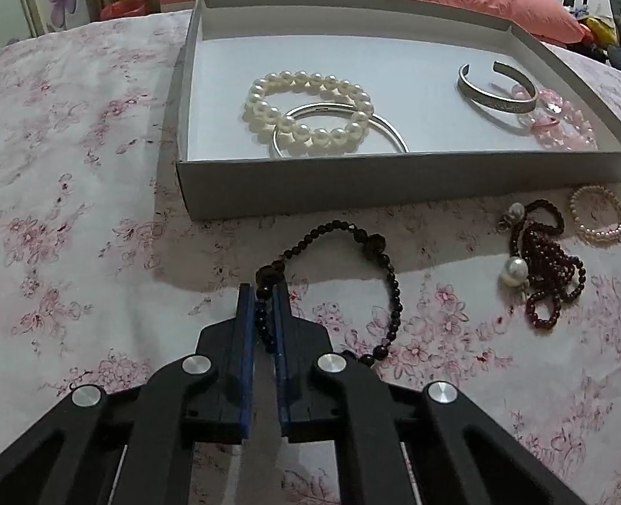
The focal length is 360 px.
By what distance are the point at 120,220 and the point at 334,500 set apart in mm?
139

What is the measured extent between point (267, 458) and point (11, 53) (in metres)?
0.41

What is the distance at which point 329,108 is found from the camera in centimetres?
19.2

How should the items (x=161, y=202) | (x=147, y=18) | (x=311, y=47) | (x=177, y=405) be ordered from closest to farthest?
(x=177, y=405) → (x=161, y=202) → (x=311, y=47) → (x=147, y=18)

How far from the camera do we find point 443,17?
0.27 meters

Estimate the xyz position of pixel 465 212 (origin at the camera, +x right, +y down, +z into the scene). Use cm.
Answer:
(7.8, -1.8, 16.6)

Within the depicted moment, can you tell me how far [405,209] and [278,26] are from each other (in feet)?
0.64

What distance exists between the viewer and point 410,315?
5.31 inches

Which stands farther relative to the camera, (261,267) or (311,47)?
(311,47)

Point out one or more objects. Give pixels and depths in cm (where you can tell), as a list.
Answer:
- white pearl bracelet (304,106)
- thin silver bangle (386,124)
- grey tray (409,182): 14.7 cm
- black bead bracelet (371,257)

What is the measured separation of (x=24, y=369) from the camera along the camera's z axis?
0.325ft

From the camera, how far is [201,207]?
13.8 cm

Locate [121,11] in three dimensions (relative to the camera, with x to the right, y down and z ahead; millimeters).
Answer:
(-941, -1215, 1320)

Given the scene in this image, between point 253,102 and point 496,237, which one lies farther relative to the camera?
point 253,102

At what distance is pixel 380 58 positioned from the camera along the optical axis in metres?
0.24

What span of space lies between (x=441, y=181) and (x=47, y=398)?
0.18 meters

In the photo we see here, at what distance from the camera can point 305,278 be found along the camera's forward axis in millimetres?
139

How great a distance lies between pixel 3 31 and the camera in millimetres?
692
